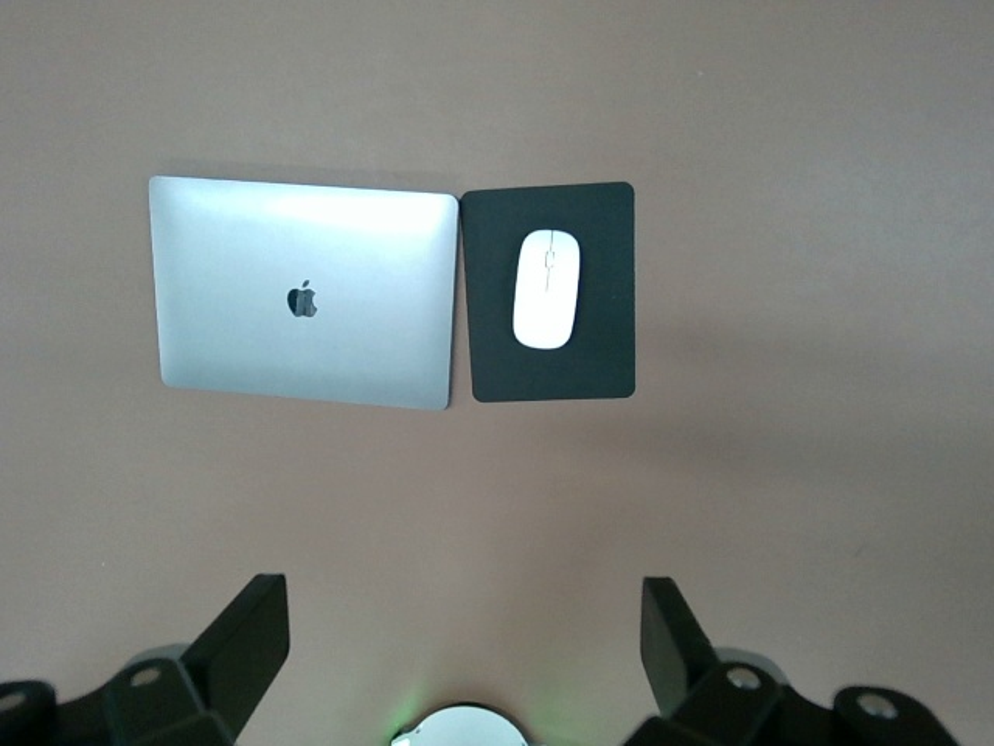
Of the two objects, the white mouse and the silver laptop, the one that is longer in reality is the silver laptop.
Horizontal move in the image needed to bring the white mouse to the silver laptop: left.
